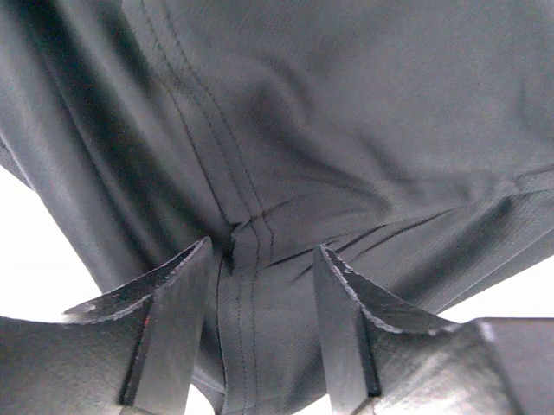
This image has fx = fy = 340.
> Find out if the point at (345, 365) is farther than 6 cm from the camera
yes
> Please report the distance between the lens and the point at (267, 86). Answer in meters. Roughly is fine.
Its depth is about 0.13 m.
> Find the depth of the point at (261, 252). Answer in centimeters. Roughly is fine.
The camera is 16 cm from the point at (261, 252).
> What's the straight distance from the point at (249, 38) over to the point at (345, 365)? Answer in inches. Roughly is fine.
Straight line: 4 in.
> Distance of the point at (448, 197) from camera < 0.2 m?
yes
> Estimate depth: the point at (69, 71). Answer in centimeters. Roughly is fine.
Somewhere near 11 cm.
